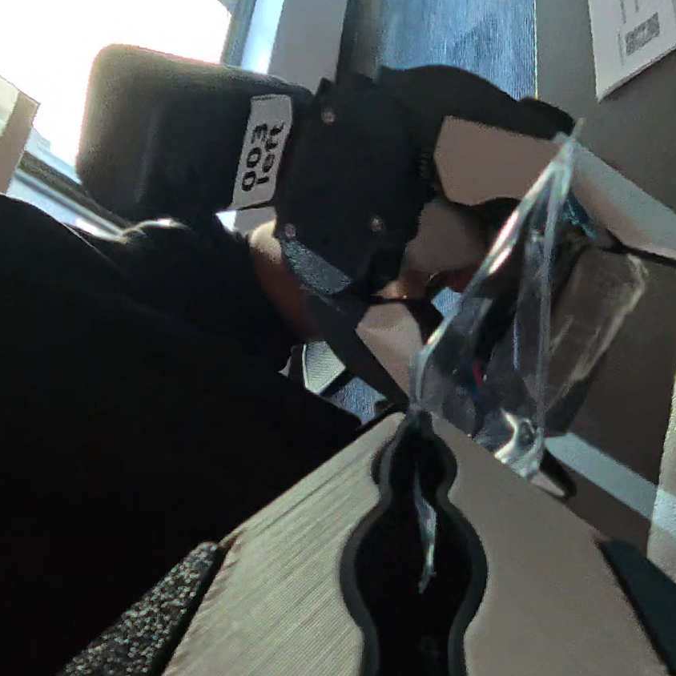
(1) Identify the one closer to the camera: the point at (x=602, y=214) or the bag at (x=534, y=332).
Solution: The bag at (x=534, y=332).
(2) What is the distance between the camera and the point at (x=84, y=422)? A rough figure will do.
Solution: 339mm.
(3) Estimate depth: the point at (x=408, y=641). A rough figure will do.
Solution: 329mm.
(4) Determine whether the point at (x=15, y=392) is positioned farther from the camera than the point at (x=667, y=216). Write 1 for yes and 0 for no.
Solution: 1
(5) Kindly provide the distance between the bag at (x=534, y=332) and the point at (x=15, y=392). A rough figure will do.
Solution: 270mm.
